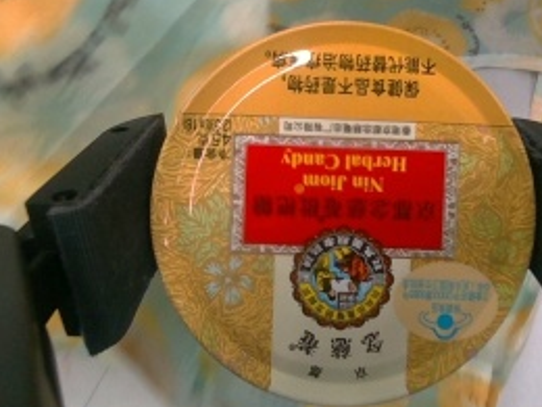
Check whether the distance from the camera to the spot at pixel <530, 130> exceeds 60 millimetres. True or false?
True

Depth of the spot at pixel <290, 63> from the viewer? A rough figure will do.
80 millimetres

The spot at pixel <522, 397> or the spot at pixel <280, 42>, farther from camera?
The spot at pixel <522, 397>

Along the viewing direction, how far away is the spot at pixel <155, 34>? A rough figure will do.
234 millimetres

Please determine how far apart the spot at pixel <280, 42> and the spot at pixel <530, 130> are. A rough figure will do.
54 millimetres

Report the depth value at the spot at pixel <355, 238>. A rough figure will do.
77 millimetres

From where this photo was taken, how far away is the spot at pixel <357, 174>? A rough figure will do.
77 millimetres

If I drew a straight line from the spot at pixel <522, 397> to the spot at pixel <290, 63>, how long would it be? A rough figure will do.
200 millimetres

